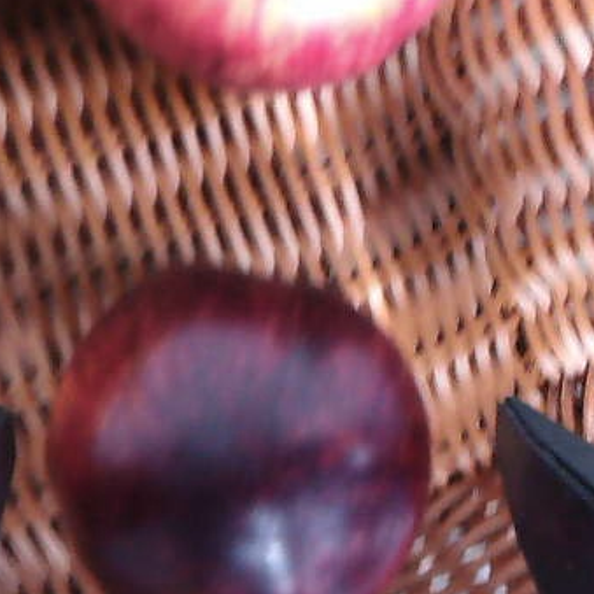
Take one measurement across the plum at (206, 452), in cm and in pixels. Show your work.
Physical size ≈ 5.7 cm
Edges: (49, 421), (425, 496)
Size in pixels = sqrt((425 - 49)^2 + (496 - 421)^2) = 383 px
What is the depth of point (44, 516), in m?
0.17
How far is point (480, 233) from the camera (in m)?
0.17
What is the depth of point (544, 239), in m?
0.16
